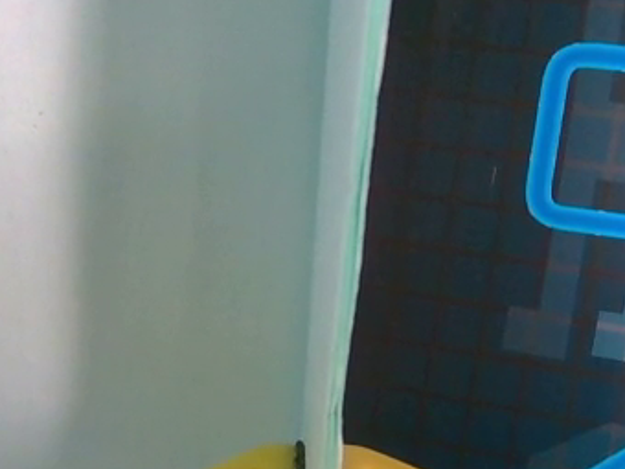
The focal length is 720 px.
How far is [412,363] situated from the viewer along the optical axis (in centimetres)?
55.8

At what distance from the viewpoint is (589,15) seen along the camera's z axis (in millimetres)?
500

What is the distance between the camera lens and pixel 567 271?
52.4 cm

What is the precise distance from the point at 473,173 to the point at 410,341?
136 mm

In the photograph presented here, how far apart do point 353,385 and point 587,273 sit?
7.69 inches

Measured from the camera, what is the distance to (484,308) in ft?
1.773

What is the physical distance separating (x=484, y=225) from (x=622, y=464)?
20.3cm

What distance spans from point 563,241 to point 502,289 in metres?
0.056

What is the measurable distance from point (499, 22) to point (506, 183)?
0.115 meters

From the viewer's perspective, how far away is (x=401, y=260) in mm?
550

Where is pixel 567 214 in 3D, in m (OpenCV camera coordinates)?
(0.183, -0.015, 0.519)

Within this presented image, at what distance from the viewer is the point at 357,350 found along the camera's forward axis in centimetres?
56.7

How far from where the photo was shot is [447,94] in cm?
52.7

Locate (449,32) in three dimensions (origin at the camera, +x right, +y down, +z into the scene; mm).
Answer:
(100, -147, 521)

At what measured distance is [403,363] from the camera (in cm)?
55.9

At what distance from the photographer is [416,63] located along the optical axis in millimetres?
529

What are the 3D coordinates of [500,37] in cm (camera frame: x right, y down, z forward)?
(13.5, -14.1, 51.4)
